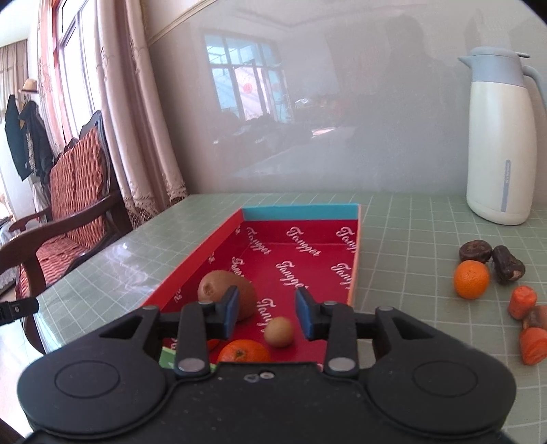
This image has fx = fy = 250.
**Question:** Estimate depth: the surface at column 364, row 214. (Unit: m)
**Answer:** around 0.383 m

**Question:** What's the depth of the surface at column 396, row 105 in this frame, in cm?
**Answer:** around 38.1 cm

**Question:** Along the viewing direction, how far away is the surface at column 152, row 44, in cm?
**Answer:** around 58.2 cm

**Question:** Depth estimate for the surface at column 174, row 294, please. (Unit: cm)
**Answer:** around 24.0 cm

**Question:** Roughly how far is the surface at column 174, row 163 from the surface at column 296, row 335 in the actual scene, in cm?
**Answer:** around 63.1 cm

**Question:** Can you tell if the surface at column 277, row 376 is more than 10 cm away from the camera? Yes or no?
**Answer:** no

